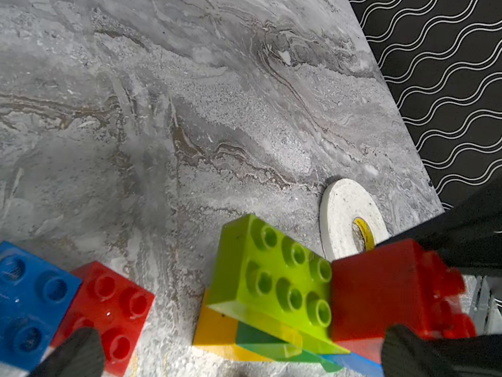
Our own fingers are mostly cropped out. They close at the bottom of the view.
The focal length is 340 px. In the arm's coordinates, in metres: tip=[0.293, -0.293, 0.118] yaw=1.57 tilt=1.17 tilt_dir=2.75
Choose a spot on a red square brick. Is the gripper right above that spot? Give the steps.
Red square brick: pixel (108, 310)
Where the gripper would land: (136, 358)
Offset right in the image ≈ -0.014 m
Offset up in the image ≈ 0.016 m
Image right, in the arm's axes = (cos(yaw), sin(yaw)) = (cos(1.57), sin(1.57)) = (0.001, 1.000)
Image up, in the arm's axes = (-sin(yaw), cos(yaw)) = (-1.000, 0.001)
Move = offset right × image right + offset up × image up = -0.014 × (0.001, 1.000) + 0.016 × (-1.000, 0.001) = (-0.016, -0.014) m
Goal = tip + move = (0.293, -0.293) + (-0.016, -0.014) = (0.277, -0.307) m
Length of the move = √((-0.016)² + (-0.014)²) = 0.021 m
Lined up (within 0.02 m)? 0.021 ≥ 0.02, so no
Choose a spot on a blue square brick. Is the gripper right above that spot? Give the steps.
Blue square brick: pixel (11, 305)
Where the gripper would land: (136, 358)
Offset right in the image ≈ -0.048 m
Offset up in the image ≈ 0.013 m
Image right, in the arm's axes = (cos(yaw), sin(yaw)) = (cos(1.57), sin(1.57)) = (0.001, 1.000)
Image up, in the arm's axes = (-sin(yaw), cos(yaw)) = (-1.000, 0.001)
Move = offset right × image right + offset up × image up = -0.048 × (0.001, 1.000) + 0.013 × (-1.000, 0.001) = (-0.013, -0.048) m
Goal = tip + move = (0.293, -0.293) + (-0.013, -0.048) = (0.280, -0.341) m
Length of the move = √((-0.013)² + (-0.048)²) = 0.050 m
Lined up (within 0.02 m)? 0.050 ≥ 0.02, so no
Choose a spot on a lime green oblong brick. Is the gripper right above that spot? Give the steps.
Lime green oblong brick: pixel (273, 279)
Where the gripper would land: (136, 358)
Offset right in the image ≈ 0.024 m
Offset up in the image ≈ 0.023 m
Image right, in the arm's axes = (cos(yaw), sin(yaw)) = (cos(1.57), sin(1.57)) = (0.001, 1.000)
Image up, in the arm's axes = (-sin(yaw), cos(yaw)) = (-1.000, 0.001)
Move = offset right × image right + offset up × image up = 0.024 × (0.001, 1.000) + 0.023 × (-1.000, 0.001) = (-0.023, 0.024) m
Goal = tip + move = (0.293, -0.293) + (-0.023, 0.024) = (0.270, -0.269) m
Length of the move = √((-0.023)² + 0.024²) = 0.033 m
Lined up (within 0.02 m)? 0.033 ≥ 0.02, so no
